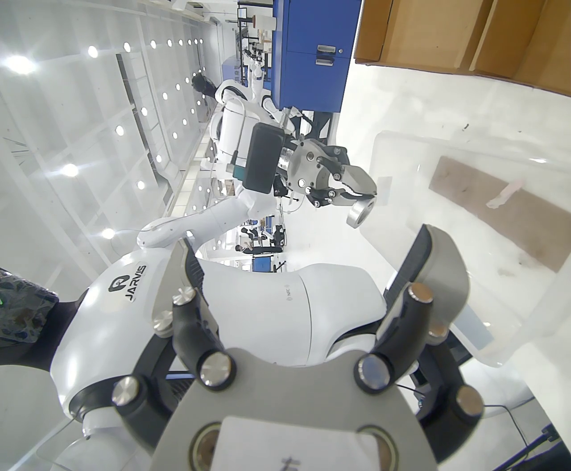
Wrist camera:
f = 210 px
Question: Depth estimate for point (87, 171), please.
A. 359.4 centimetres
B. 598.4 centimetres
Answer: A. 359.4 centimetres

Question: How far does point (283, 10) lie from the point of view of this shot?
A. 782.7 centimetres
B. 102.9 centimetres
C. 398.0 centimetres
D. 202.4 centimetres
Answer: B. 102.9 centimetres

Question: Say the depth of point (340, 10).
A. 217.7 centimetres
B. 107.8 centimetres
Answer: B. 107.8 centimetres

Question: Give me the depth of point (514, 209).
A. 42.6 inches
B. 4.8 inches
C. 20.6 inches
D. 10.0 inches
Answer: D. 10.0 inches

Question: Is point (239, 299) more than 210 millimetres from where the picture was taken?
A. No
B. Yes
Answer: B. Yes

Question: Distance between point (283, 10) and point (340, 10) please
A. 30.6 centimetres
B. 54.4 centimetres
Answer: A. 30.6 centimetres

